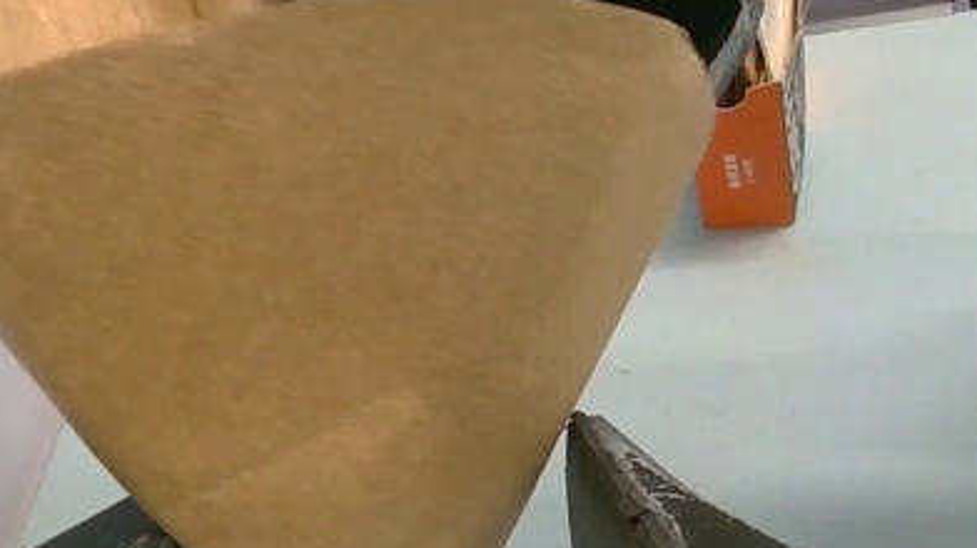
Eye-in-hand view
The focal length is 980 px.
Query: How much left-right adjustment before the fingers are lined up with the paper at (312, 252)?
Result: Centering the tool tip on the paper at (312, 252) calls for a sideways translation of 1.0 cm left.
